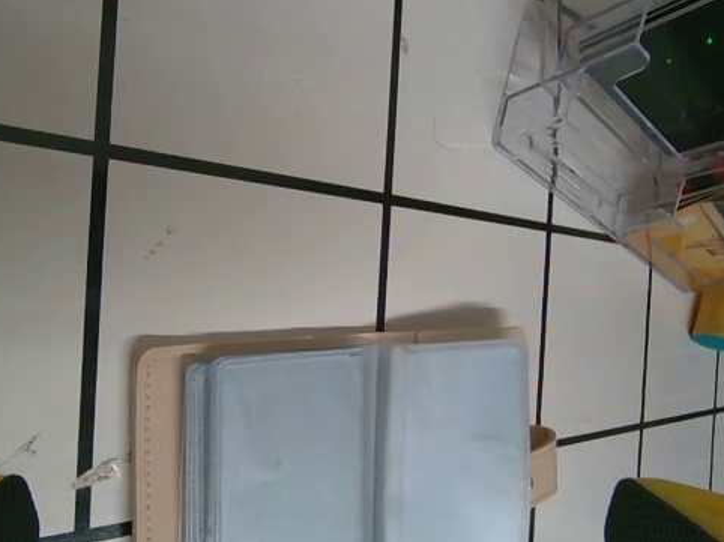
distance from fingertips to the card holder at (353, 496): 10.6 centimetres
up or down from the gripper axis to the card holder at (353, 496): down
